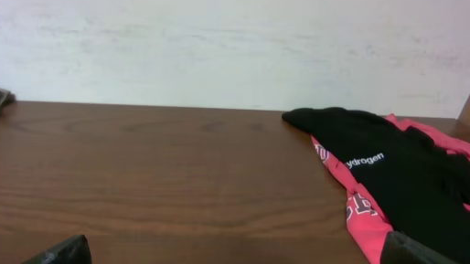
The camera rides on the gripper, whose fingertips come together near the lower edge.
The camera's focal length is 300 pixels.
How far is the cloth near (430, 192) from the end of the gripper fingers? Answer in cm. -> 36.1
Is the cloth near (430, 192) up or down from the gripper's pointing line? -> down
